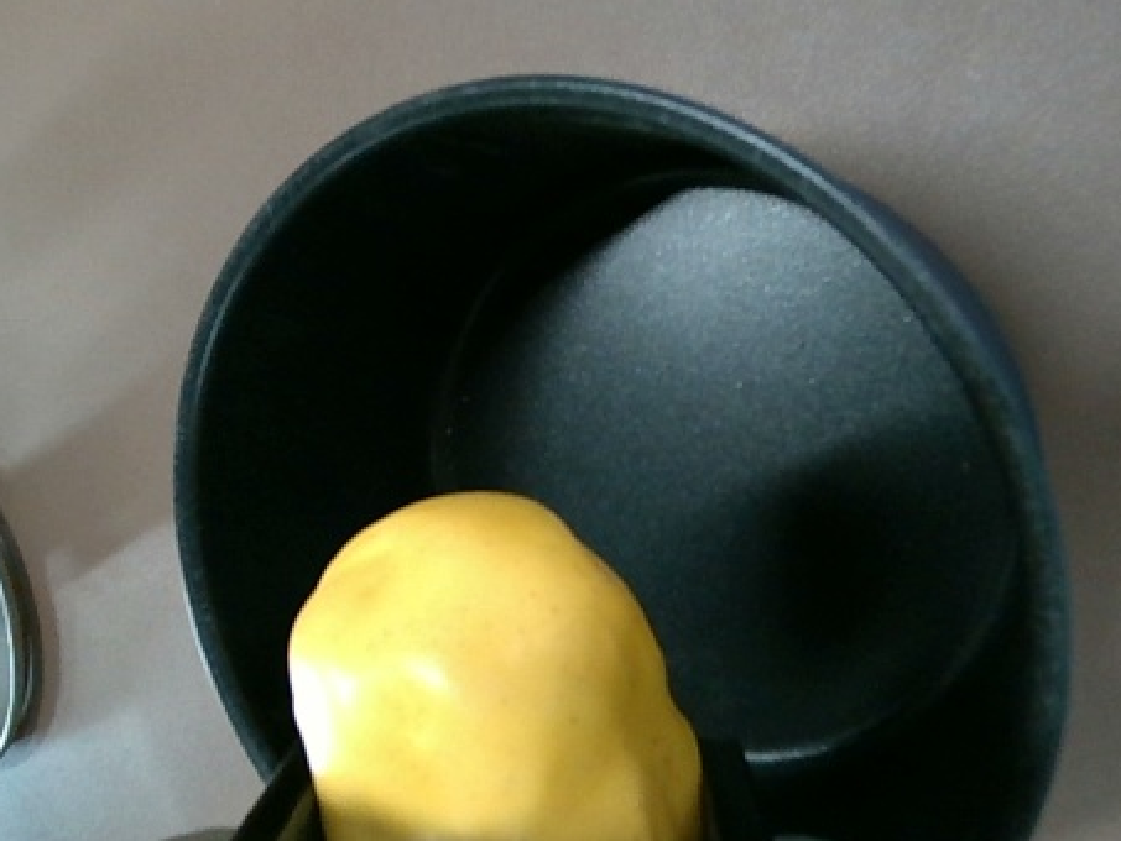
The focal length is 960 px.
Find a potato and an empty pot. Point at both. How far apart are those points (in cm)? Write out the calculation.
Potato: at (501, 750), depth ≈ 12.6 cm
Empty pot: at (733, 481), depth ≈ 23.5 cm
Gap across the image ≈ 5.6 cm
Depth gap = 23.5 - 12.6 = 10.9 cm
Straight-line distance = √(gap across the image² + depth gap²) = √(5.6² + 10.9²) = 12.3 cm
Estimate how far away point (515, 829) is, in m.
0.125
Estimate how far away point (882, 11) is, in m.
0.206
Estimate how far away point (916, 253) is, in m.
0.146
